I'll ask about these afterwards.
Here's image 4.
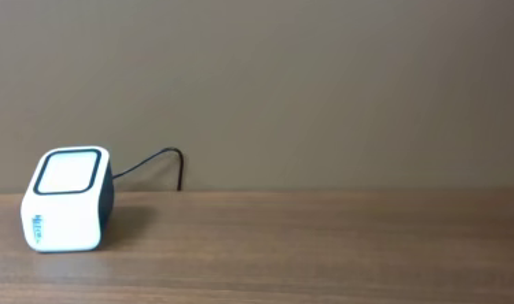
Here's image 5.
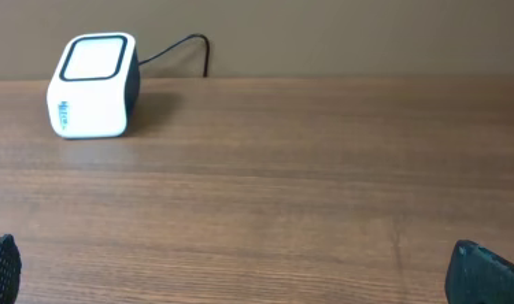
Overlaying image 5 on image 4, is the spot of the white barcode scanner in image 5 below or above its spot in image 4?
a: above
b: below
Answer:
a: above
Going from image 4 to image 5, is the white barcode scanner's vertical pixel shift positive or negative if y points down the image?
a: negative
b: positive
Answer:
a: negative
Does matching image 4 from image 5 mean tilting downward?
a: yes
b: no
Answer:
b: no
